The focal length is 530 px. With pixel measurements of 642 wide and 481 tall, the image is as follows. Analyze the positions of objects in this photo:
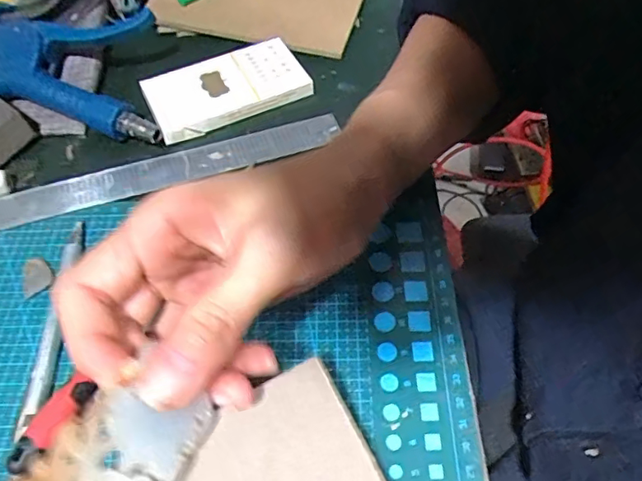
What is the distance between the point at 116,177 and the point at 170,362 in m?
0.200

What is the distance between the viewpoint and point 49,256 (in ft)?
0.970

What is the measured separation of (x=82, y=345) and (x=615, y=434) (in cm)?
24.8

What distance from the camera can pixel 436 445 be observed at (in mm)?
228

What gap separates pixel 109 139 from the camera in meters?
0.338

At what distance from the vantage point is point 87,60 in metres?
0.382

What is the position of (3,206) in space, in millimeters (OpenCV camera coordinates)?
(-191, -21, 316)

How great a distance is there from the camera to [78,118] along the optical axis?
1.145 ft

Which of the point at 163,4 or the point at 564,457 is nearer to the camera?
the point at 564,457

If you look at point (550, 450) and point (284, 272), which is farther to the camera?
point (550, 450)

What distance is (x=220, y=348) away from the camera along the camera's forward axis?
0.165 m

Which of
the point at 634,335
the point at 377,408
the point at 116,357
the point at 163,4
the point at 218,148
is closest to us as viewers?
the point at 116,357

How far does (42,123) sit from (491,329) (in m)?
0.357

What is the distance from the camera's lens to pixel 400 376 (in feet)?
0.806

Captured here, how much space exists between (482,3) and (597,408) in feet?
0.766

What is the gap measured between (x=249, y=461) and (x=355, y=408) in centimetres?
7.2

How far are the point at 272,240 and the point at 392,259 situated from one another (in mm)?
121

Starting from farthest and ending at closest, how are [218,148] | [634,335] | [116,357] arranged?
[218,148], [634,335], [116,357]

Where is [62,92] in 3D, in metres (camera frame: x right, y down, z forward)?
(-0.169, -0.097, 0.343)

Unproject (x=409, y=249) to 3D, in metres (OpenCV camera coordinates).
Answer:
(0.048, 0.005, 0.286)

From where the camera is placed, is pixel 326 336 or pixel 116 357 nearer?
pixel 116 357

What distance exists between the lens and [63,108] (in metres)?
0.349

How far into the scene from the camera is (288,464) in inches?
7.35
